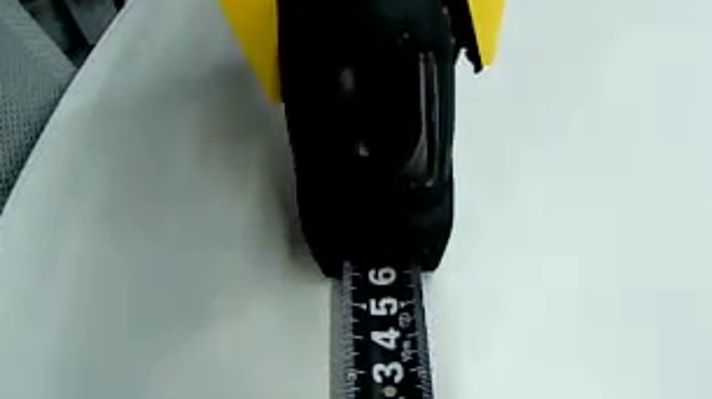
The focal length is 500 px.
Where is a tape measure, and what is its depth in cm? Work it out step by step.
Pixel: (384, 362)
Endpoints: (338, 381), (431, 373)
Apparent size = √((431 - 338)² + (381 - 373)²) = 93 px
Physical size ≈ 2.4 cm
Distance from the camera = focal length · physical size / apparent size = 500 · 2.4 / 93 = 12.9 cm
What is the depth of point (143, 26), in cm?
26.6
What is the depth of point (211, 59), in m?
0.237
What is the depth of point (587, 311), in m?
0.145
